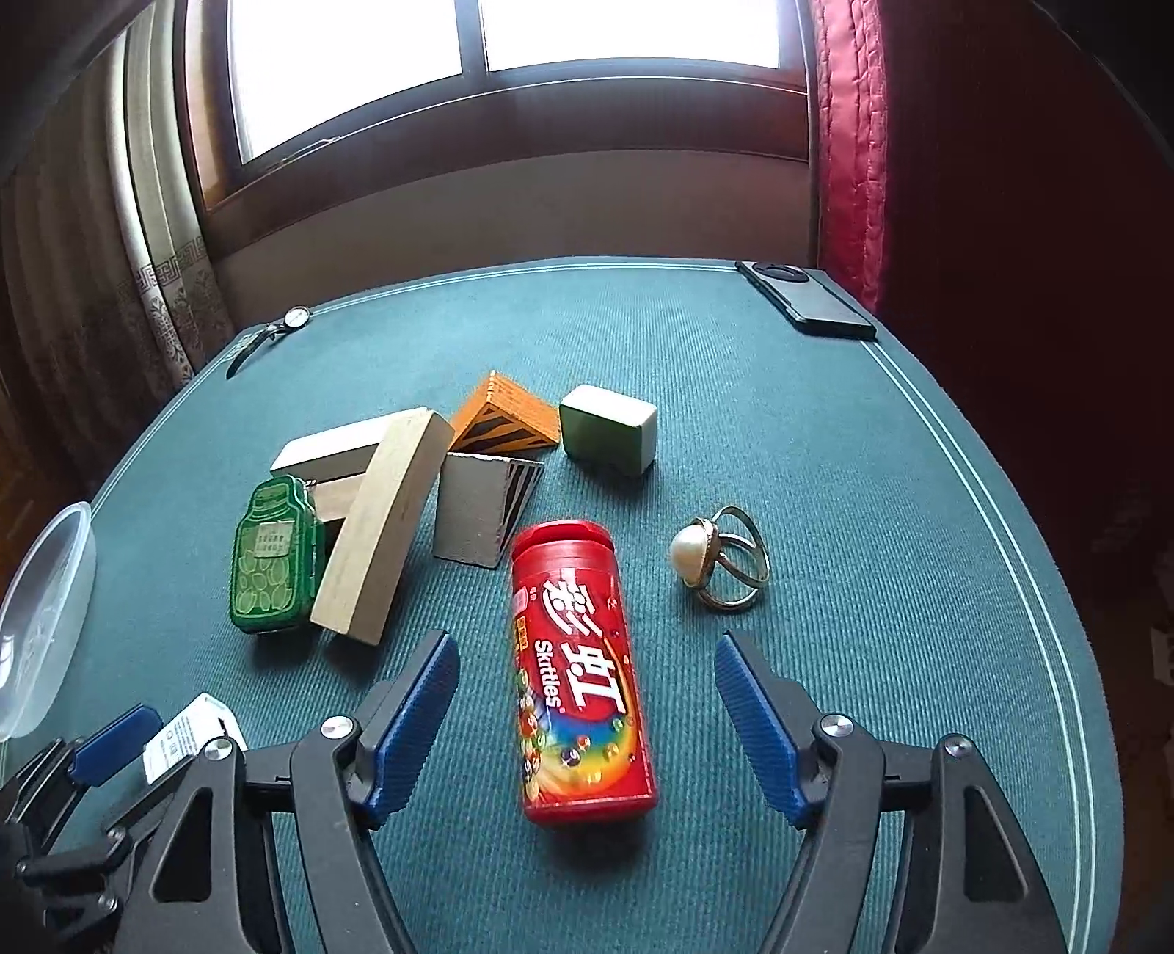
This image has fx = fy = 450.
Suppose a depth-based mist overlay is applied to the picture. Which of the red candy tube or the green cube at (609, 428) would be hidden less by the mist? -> the red candy tube
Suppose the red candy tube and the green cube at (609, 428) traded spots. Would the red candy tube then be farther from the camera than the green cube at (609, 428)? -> yes
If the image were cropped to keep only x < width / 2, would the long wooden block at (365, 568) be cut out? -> no
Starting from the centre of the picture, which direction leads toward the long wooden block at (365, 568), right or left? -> left
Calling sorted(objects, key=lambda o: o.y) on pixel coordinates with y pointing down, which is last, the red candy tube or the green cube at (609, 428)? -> the red candy tube
